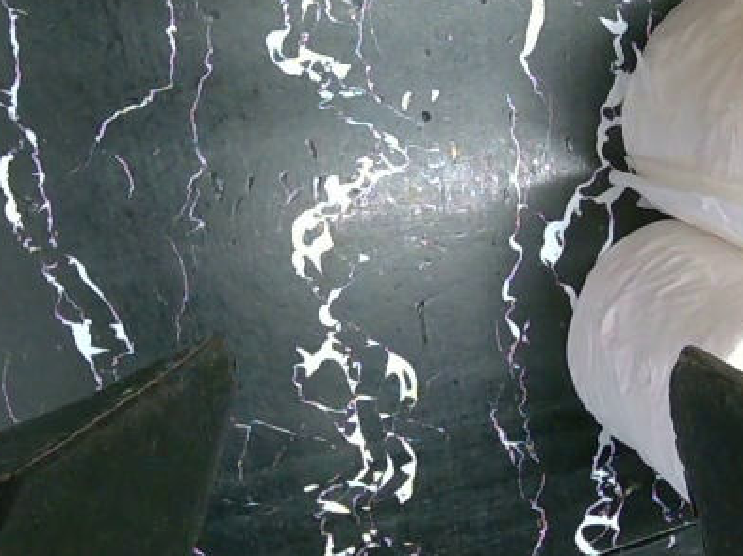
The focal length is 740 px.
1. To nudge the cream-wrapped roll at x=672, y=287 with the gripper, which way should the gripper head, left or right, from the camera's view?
Right
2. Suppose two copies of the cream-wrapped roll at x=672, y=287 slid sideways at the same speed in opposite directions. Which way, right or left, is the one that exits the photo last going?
Left
